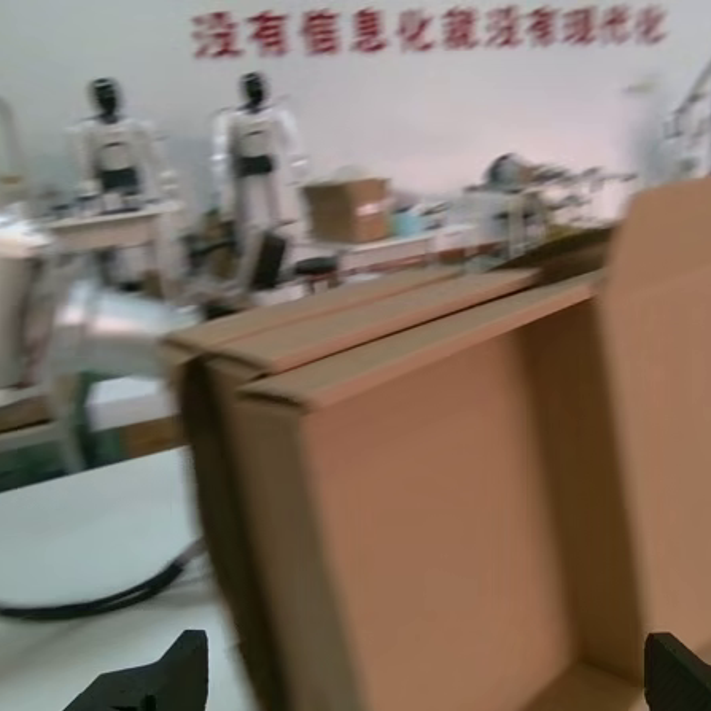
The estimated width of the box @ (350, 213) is twenty-seven centimetres.
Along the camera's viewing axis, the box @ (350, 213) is two hundred eighty-nine centimetres out.
